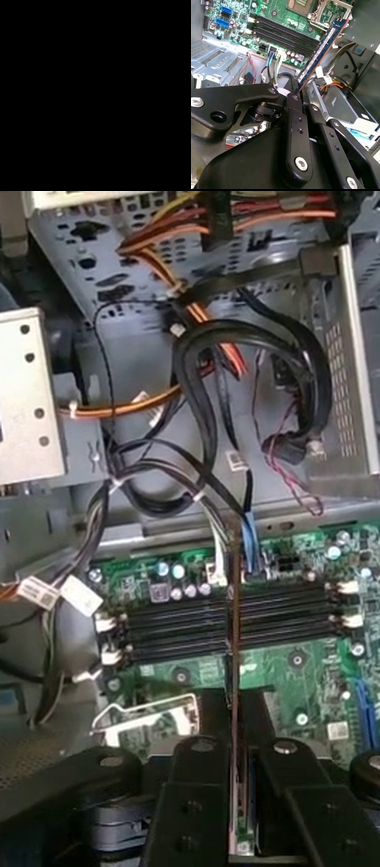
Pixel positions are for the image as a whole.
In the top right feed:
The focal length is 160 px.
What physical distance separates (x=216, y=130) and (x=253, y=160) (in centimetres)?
2.0

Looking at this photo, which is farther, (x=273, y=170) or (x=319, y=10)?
(x=319, y=10)

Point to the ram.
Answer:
(323, 48)

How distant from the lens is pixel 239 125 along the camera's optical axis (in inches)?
3.96

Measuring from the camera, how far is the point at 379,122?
25.2 cm

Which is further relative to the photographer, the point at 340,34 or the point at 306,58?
the point at 306,58

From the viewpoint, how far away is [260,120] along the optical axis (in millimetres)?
110

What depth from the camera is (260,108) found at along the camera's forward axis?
104 millimetres

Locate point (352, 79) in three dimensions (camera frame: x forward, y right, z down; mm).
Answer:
(368, 160, -36)

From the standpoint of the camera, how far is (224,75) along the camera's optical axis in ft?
0.738

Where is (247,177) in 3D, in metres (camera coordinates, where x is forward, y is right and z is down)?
(0.056, -0.014, 0.030)

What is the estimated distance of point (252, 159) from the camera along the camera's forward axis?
0.063 m

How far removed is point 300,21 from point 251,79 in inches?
5.92

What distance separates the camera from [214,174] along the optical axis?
0.170 ft

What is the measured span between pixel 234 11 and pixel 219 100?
27.0cm

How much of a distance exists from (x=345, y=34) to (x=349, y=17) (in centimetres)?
3.0

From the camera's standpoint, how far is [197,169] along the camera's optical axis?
0.065 metres

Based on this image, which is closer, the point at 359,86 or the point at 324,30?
the point at 324,30
